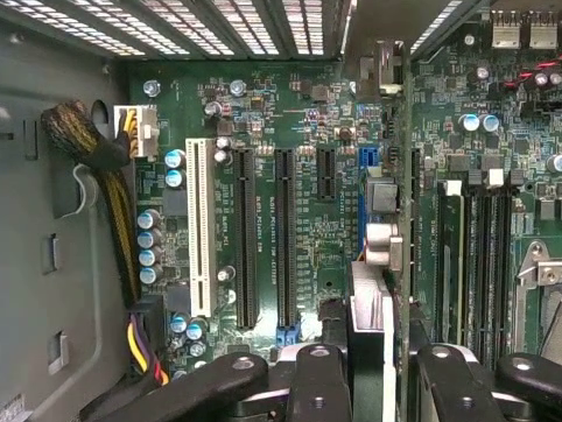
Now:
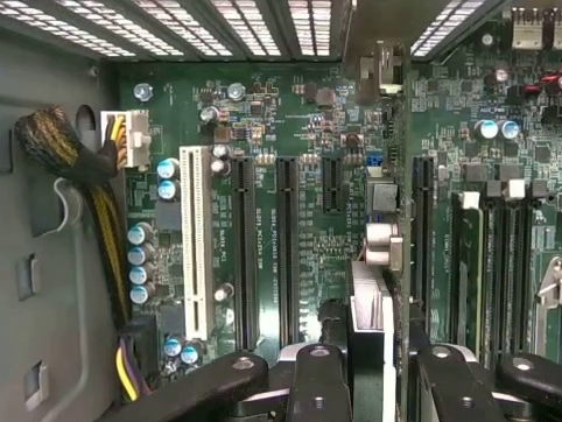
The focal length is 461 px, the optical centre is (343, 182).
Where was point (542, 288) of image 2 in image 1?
[522, 270]
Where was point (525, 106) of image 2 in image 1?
[505, 101]
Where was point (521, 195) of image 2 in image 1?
[500, 183]
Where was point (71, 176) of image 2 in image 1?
[90, 163]
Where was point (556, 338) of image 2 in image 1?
[535, 317]
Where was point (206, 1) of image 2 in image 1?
[212, 7]
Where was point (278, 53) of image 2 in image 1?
[276, 52]
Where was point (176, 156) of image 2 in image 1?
[182, 147]
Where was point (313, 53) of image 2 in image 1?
[308, 52]
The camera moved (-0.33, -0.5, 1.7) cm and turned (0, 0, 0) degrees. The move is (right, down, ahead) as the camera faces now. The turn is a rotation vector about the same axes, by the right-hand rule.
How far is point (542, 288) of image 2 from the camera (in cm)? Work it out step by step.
In image 1: (522, 270)
Lens distortion: small
Without the rotation = (522, 270) rotated by (0, 0, 0) degrees = (522, 270)
Disparity in x = 522 - 542 = -20 px
Pixels from centre = 522 - 343 = 179 px
Depth = (focal length · move right - pixels from centre · move ahead) / disparity = (461 · (-0.33) - 179 · 1.7) / (-20) = (-152.13 - 304.3) / (-20) = -456.43 / (-20) = 22.8 cm
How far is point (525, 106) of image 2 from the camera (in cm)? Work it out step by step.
In image 1: (505, 101)
Lens distortion: small
Without the rotation = (505, 101) rotated by (0, 0, 0) degrees = (505, 101)
Disparity in x = 505 - 525 = -20 px
Pixels from centre = 505 - 343 = 162 px
Depth = (focal length · move right - pixels from centre · move ahead) / disparity = (461 · (-0.33) - 162 · 1.7) / (-20) = (-152.13 - 275.4) / (-20) = -427.53 / (-20) = 21.4 cm
